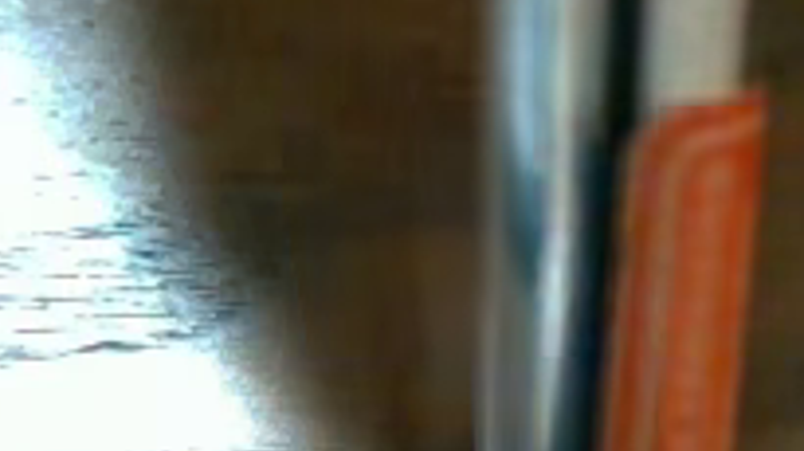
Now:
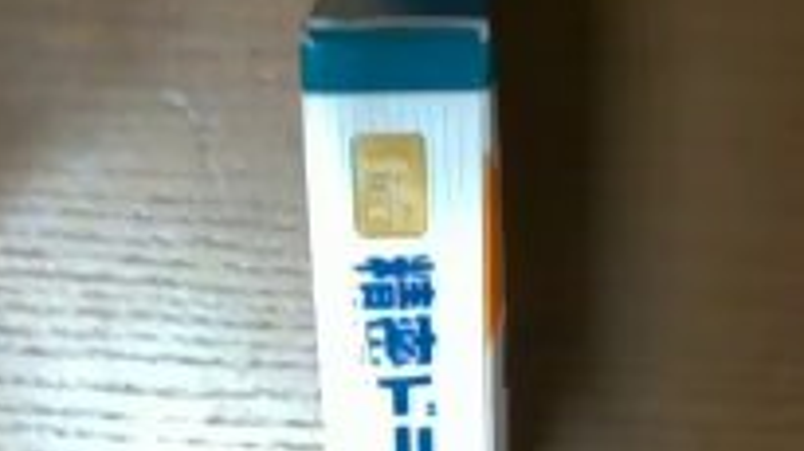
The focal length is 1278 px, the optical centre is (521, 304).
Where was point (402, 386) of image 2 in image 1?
out of view
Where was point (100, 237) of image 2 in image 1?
out of view
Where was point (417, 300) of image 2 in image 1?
out of view
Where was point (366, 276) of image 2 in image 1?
out of view
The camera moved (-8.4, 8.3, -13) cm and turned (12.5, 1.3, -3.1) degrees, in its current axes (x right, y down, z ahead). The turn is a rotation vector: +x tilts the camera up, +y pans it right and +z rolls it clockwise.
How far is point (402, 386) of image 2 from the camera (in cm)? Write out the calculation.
In image 1: out of view, so can't triangulate
Estimated depth ≈ 14.6 cm
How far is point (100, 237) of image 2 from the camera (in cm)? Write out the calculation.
In image 1: out of view, so can't triangulate
Estimated depth ≈ 22.0 cm
